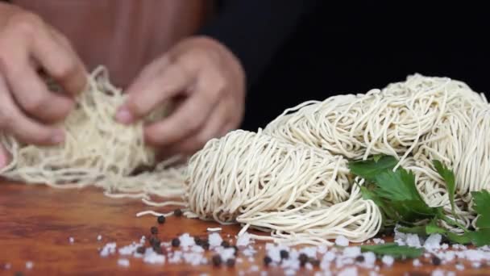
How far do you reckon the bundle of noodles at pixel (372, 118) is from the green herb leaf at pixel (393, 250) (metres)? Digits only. 0.107
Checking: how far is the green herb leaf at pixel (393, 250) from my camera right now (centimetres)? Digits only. 71.1
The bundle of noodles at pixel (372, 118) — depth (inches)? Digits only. 30.7
